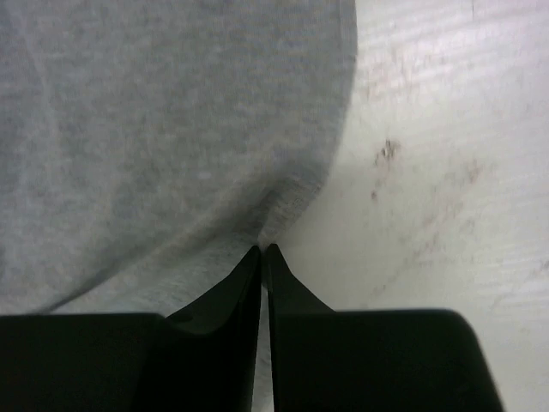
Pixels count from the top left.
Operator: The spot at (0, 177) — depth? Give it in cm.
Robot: 17.4 centimeters
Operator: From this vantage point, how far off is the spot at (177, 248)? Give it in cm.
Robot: 16.0 centimeters
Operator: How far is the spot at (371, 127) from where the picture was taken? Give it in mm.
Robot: 133 millimeters
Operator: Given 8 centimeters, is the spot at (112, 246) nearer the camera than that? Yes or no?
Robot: no
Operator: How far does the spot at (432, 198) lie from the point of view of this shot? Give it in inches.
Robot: 5.2 inches
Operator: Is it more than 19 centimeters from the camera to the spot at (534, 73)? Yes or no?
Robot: no
